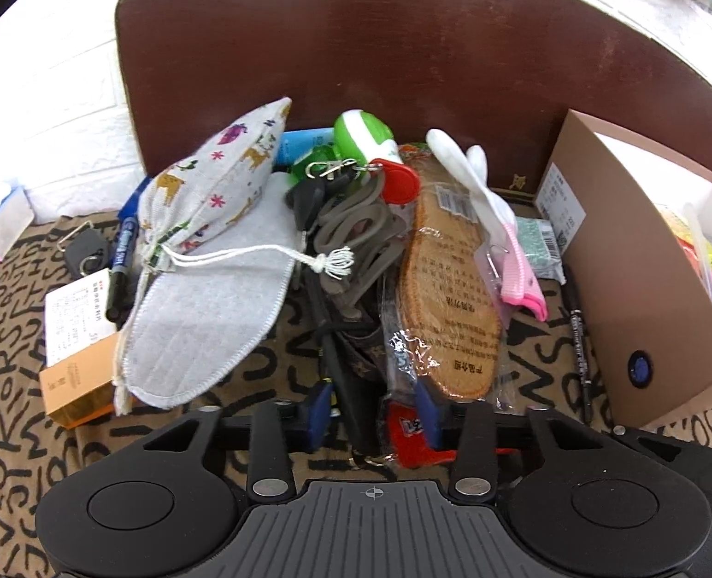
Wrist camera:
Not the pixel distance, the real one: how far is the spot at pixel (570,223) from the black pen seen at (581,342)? Around 3.6 inches.
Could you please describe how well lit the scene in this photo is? Brightly and fairly evenly lit
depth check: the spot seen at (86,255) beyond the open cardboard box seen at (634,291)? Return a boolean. True
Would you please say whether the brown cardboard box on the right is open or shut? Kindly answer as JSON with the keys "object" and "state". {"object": "brown cardboard box", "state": "open"}
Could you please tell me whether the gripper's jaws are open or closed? Open
